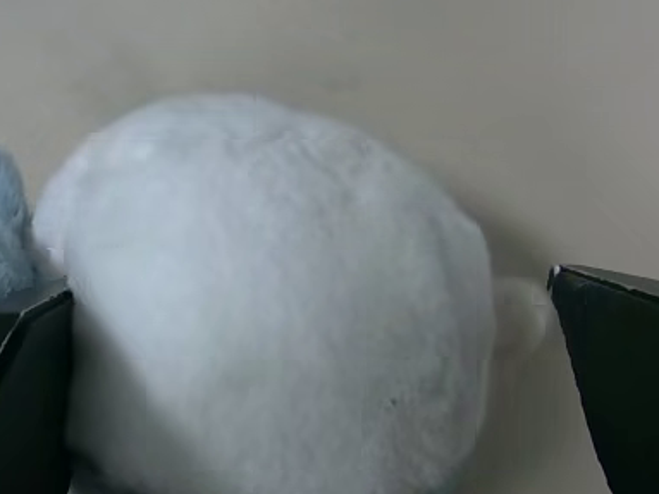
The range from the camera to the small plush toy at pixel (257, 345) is 7.9 cm.
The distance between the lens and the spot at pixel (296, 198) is 8.5 cm.
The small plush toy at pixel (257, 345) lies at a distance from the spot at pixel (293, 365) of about 0.5 cm.
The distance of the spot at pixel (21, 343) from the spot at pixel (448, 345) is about 5.1 cm.
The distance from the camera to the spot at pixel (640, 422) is 8.4 cm.
